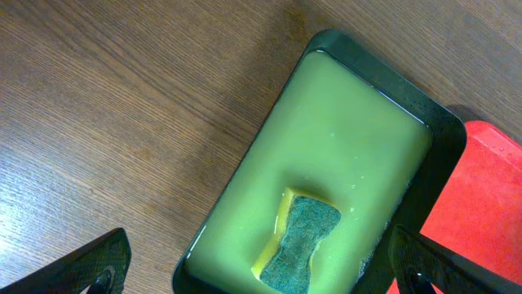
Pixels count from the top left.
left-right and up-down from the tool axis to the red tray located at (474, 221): 10.0 inches to the right, 5.7 inches down.
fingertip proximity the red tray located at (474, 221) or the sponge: The sponge.
